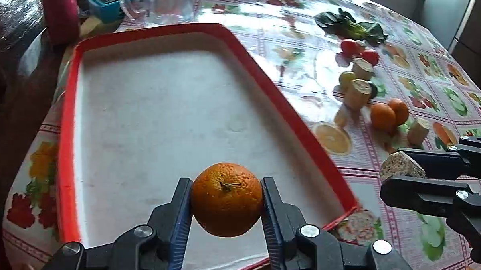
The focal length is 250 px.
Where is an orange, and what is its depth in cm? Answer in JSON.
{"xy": [225, 193], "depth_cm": 10.0}
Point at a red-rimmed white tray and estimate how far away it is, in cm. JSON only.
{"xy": [161, 103], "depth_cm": 25.1}
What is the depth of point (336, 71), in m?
0.346
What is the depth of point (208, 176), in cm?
10.7
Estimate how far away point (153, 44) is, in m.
0.314
